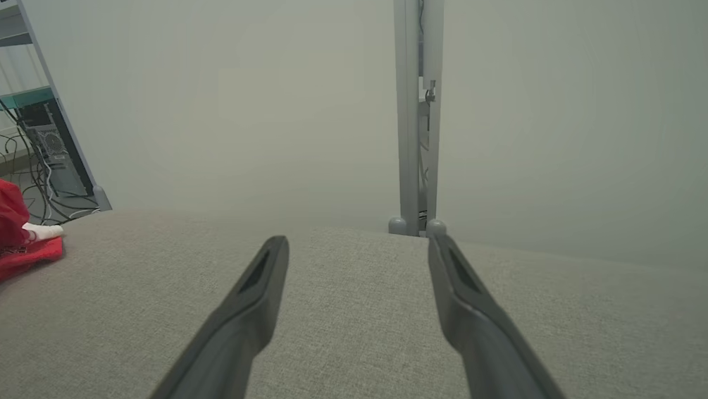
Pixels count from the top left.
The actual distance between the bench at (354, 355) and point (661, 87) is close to 21 in.
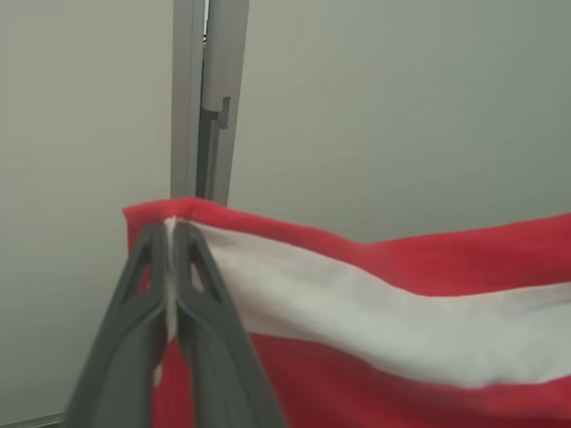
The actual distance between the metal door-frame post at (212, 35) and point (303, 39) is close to 4 in.
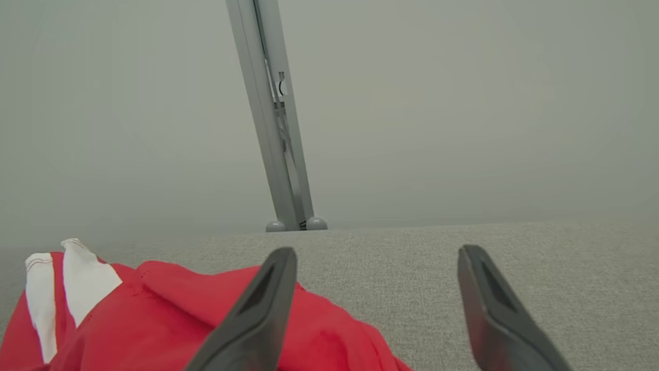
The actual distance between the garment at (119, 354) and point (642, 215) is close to 30 in.
